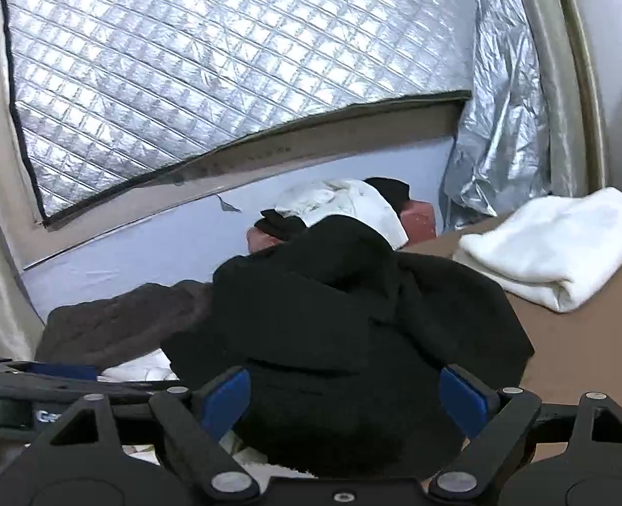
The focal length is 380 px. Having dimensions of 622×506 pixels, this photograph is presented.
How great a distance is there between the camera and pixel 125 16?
75.1cm

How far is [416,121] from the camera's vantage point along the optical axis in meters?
1.067

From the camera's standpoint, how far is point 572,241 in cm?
49.8

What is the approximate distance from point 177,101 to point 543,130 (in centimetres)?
108.0

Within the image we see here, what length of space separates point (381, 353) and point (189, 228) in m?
0.741

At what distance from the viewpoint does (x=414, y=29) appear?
33.92 inches

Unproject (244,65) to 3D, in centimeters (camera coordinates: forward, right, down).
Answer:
(82.7, -16.2, -44.4)

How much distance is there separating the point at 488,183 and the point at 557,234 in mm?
588

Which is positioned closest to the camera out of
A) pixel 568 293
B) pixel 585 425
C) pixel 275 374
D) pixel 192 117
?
pixel 585 425

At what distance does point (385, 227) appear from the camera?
76.1 centimetres

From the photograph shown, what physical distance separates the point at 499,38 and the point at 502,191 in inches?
19.97

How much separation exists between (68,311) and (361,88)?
30.78 inches

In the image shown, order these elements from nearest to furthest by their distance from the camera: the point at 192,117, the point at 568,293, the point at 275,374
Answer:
the point at 275,374
the point at 568,293
the point at 192,117

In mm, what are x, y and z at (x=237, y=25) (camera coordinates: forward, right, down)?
(801, -185, -547)

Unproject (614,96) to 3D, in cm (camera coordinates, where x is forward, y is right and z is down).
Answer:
(92.3, 99.8, -57.0)

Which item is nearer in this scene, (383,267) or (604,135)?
(383,267)

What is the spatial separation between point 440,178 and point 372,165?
0.242 metres

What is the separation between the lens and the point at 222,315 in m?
0.347

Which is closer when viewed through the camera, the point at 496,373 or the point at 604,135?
the point at 496,373

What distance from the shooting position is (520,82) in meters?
0.989

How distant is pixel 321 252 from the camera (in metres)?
0.352

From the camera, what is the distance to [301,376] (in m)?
0.312

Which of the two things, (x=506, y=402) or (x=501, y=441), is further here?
(x=506, y=402)
